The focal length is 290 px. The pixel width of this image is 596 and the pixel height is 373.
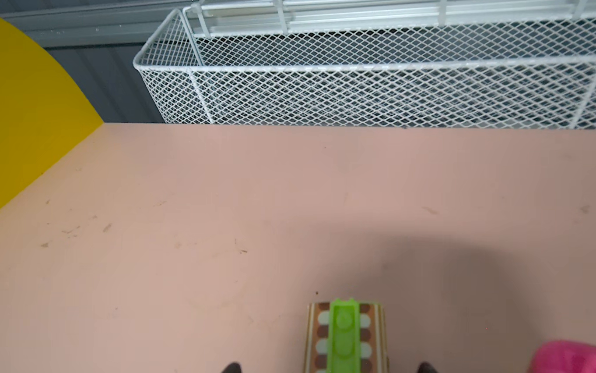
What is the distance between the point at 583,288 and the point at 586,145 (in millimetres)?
95

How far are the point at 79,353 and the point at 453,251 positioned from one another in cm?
17.8

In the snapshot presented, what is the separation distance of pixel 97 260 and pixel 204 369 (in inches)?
3.98

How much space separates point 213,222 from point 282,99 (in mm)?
100

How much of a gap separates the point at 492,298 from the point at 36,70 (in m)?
0.345

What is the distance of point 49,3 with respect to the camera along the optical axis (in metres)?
0.414

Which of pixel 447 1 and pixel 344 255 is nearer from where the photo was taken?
pixel 344 255

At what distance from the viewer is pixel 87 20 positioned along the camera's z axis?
0.385m

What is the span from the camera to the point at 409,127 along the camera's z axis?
203 millimetres

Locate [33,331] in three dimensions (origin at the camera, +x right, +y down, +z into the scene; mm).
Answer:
(-130, 68, 156)

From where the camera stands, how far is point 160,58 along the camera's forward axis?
29.8 cm

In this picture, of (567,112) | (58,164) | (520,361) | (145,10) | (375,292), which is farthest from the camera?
(145,10)

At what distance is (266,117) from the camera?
0.796 feet

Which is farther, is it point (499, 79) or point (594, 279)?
point (499, 79)

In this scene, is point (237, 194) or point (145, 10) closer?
point (237, 194)

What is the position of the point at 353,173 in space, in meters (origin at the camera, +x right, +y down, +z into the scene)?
(0.035, -0.007, 0.184)

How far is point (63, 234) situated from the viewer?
0.670ft

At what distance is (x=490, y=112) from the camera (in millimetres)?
179

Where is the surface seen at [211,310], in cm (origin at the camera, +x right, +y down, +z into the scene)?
(-4.0, 5.5, 14.0)

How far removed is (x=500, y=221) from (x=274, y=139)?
0.158m

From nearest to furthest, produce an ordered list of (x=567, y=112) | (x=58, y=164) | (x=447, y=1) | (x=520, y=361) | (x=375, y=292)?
(x=520, y=361), (x=375, y=292), (x=567, y=112), (x=447, y=1), (x=58, y=164)

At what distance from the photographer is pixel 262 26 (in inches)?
11.92

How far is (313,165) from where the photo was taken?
19.8 centimetres
